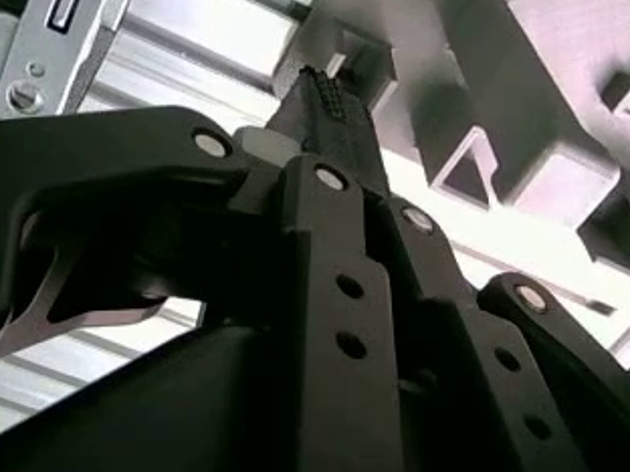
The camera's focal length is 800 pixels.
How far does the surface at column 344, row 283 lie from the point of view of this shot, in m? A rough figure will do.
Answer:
0.10 m
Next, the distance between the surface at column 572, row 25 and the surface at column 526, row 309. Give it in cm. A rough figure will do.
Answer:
28 cm
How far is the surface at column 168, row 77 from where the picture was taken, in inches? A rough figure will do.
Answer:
15 in
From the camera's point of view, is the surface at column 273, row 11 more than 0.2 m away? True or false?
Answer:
true
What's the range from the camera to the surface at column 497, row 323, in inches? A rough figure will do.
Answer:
4 in
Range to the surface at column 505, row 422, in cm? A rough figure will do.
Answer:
9 cm
